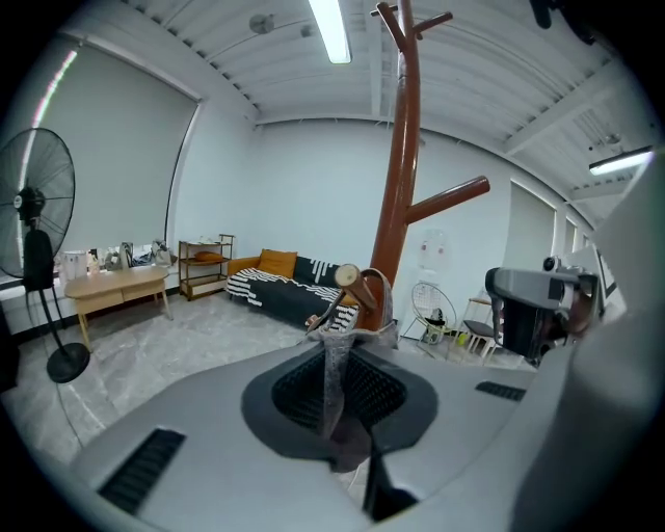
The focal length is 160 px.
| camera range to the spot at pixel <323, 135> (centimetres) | 182.3 |
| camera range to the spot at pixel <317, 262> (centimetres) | 203.4 |
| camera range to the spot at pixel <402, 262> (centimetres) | 181.1 |
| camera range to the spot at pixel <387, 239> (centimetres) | 16.8 |
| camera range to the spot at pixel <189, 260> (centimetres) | 147.3 |
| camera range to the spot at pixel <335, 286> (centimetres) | 194.6 |
